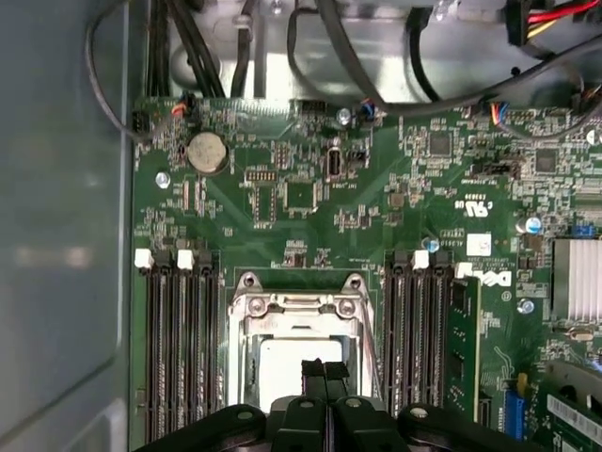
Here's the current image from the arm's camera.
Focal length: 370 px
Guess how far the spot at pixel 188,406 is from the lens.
around 19.4 cm

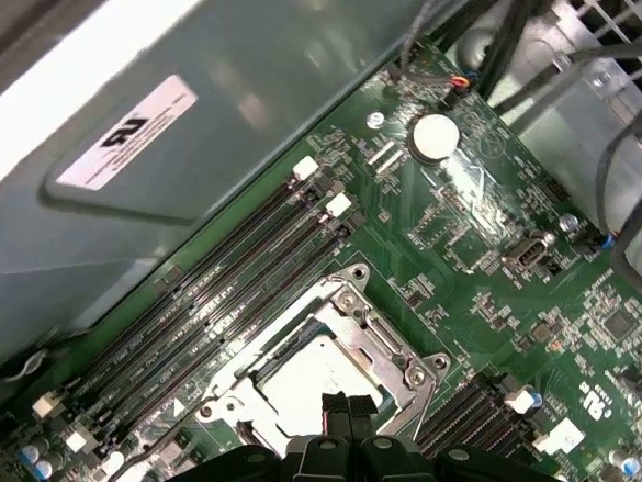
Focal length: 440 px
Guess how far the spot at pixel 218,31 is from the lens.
around 7.9 cm

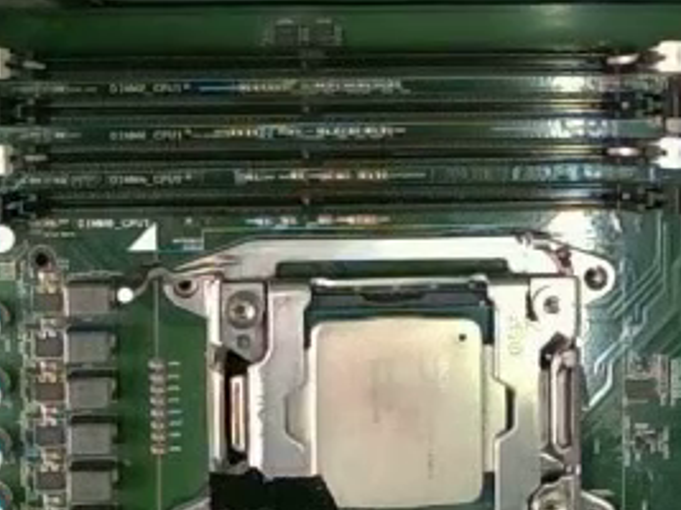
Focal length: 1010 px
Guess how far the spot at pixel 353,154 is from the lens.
around 22.9 cm

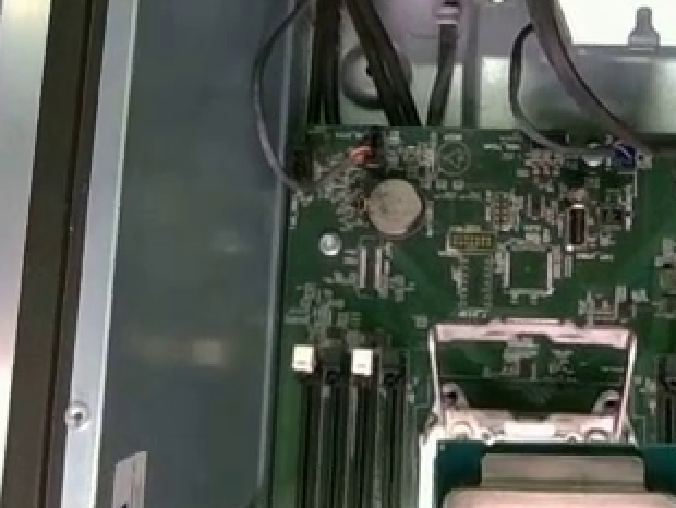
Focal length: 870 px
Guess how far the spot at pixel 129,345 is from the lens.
around 20.9 cm

